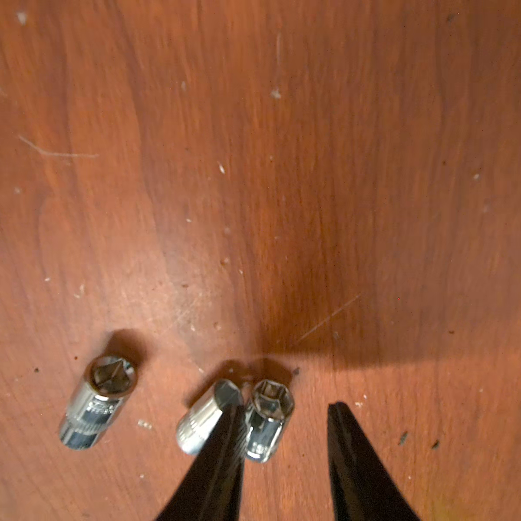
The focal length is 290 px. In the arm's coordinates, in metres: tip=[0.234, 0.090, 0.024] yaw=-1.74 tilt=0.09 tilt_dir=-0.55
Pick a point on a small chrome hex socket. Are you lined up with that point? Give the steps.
Small chrome hex socket: at (269, 419)
Going straight down, the gripper lands at: (293, 403)
Error right in the picture ≈ -0.008 m
Error up in the picture ≈ 0.000 m
Picture right, in the arm's axes = (cos(yaw), sin(yaw)) = (cos(-1.74), sin(-1.74)) = (-0.168, -0.986)
Picture up, in the arm's axes = (-sin(yaw), cos(yaw)) = (0.986, -0.168)
Move = error right * picture right + error up * picture up = -0.008 * (-0.168, -0.986) + 0.000 * (0.986, -0.168) = (0.001, 0.008) m
Target = tip + move = (0.234, 0.090) + (0.001, 0.008) = (0.235, 0.098) m
Distance to move = sqrt(0.001^2 + 0.008^2) = 0.008 m
Lined up (within 0.02 m)? 0.008 < 0.02, so yes
